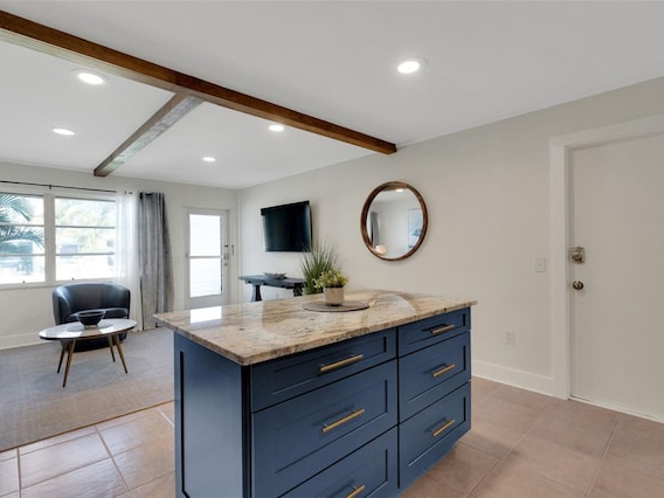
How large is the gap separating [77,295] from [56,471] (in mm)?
3195

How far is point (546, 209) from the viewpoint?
2773 mm

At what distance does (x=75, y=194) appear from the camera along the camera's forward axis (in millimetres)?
4806

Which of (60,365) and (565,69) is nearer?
(565,69)

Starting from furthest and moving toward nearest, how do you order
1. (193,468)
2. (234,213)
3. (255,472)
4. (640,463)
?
(234,213) → (640,463) → (193,468) → (255,472)

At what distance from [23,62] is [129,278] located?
11.9 ft

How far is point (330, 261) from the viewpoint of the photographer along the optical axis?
4.59m

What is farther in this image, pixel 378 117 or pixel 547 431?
pixel 378 117

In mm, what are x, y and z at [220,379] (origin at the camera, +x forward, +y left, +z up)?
(1241, 400, -467)

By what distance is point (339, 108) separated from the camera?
9.18ft

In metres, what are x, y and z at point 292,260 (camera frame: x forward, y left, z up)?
(5.39, 0.61, -0.17)

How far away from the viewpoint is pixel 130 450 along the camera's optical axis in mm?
2090

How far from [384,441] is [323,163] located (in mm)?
3734

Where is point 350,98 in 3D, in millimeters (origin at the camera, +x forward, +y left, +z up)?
(2614, -138, 1133)

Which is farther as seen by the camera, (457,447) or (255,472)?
(457,447)

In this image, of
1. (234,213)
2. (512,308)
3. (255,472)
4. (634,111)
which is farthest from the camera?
(234,213)

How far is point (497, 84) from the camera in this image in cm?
238

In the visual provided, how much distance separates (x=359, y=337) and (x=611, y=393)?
2.38m

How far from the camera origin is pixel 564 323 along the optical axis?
2699 mm

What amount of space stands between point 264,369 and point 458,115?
106 inches

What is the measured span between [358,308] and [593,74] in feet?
7.09

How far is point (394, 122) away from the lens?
10.2ft

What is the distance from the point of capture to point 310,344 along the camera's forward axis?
1224mm
